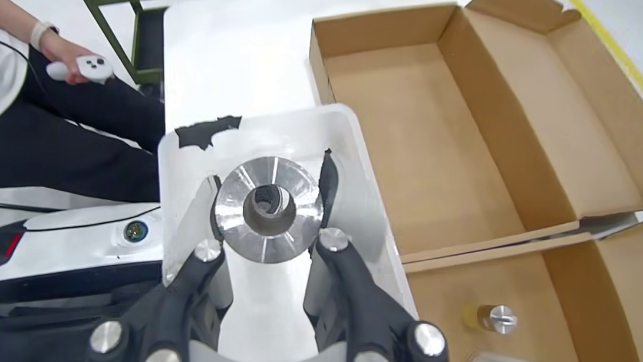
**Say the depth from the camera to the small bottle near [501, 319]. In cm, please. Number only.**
24.6

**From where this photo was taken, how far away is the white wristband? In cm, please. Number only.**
53.1

